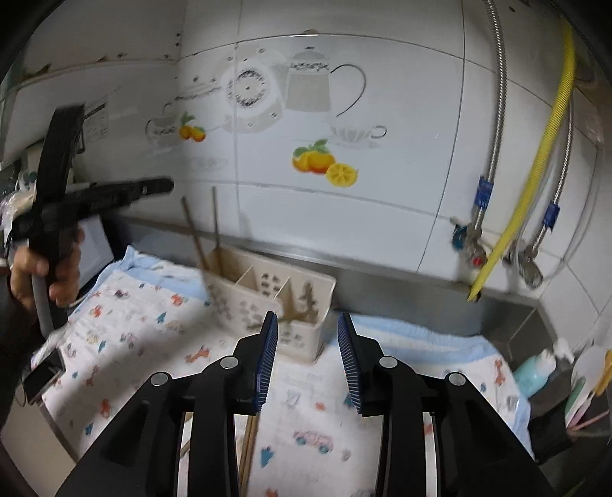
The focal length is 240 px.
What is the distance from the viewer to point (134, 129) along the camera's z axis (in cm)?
35.9

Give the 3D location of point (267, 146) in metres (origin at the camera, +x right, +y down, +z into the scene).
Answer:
(-0.059, -0.175, 0.331)

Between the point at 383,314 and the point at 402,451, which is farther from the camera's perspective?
the point at 383,314

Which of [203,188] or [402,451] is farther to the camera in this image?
[203,188]

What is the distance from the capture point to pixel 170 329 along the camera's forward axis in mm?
382

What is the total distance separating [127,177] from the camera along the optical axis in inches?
17.35

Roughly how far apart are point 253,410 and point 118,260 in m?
0.690

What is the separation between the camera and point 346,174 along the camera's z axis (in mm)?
325

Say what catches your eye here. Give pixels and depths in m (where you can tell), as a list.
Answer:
- caddy (267, 294)
- printed cloth (146, 336): 0.359 m

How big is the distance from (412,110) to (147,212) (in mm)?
598

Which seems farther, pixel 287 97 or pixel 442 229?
pixel 442 229

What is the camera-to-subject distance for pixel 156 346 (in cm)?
34.7

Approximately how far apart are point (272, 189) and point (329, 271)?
0.167 meters

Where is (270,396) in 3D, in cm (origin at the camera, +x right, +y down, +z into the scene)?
(-5.2, 20.1, 30.3)

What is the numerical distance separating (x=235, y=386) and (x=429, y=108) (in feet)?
1.150

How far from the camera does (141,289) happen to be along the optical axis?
0.455 m

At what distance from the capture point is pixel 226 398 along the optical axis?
0.063m

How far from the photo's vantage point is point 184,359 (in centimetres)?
33.7
